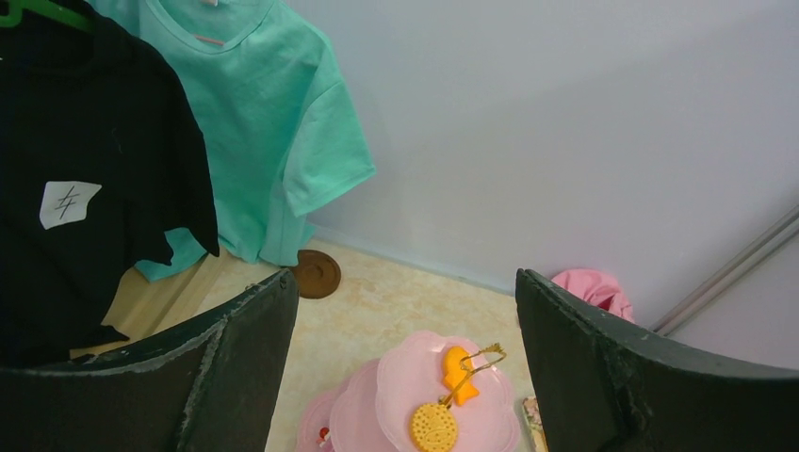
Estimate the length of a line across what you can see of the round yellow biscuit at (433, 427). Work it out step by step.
True span ≈ 4.6 cm
Edge pixels: (410, 427), (456, 427)
Span in pixels = 456 − 410 = 46 px
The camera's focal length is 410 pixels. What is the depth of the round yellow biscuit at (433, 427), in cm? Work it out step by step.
Distance = focal length × true span ÷ span in pixels = 410 × 4.6 ÷ 46 = 41.0 cm
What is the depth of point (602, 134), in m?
0.689
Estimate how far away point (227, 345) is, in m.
0.091
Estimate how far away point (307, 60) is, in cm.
45.9
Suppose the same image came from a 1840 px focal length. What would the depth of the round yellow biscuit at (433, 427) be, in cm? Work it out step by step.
Distance = focal length × true span ÷ span in pixels = 1840 × 4.6 ÷ 46 = 184.0 cm
